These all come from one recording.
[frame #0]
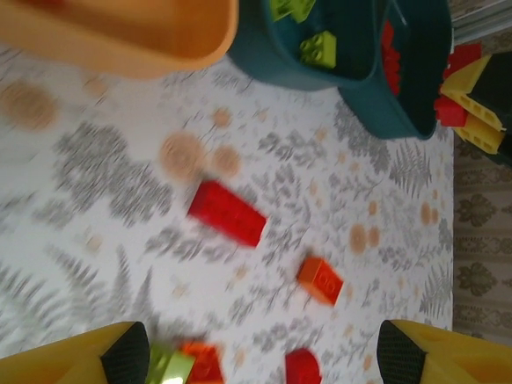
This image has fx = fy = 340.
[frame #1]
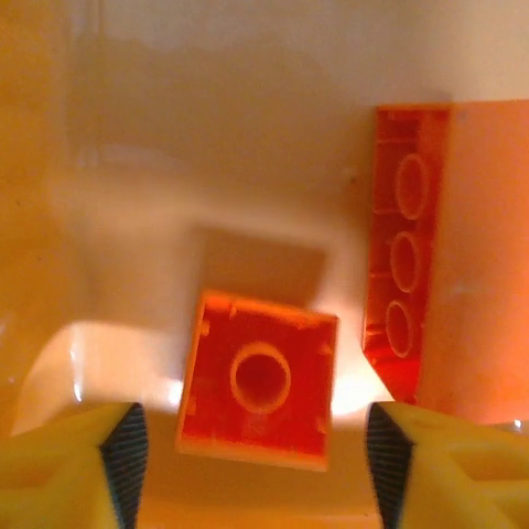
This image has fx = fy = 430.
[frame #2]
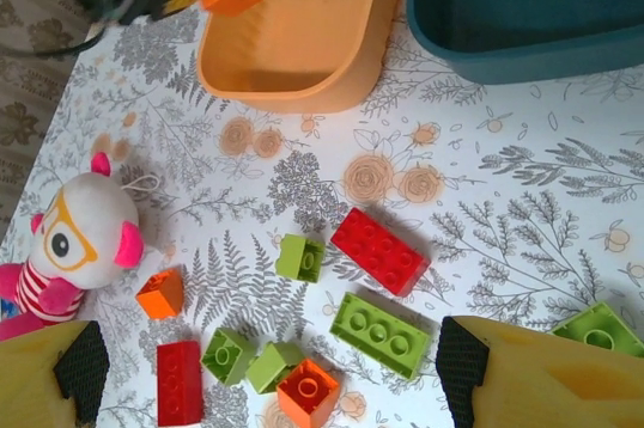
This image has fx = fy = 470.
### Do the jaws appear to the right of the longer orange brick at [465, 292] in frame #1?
No.

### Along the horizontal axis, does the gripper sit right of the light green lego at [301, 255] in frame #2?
No.

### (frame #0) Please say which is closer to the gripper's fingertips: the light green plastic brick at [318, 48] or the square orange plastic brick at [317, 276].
The square orange plastic brick.

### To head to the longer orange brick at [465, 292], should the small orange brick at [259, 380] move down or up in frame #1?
Up.

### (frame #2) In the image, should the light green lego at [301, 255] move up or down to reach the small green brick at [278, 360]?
Down.

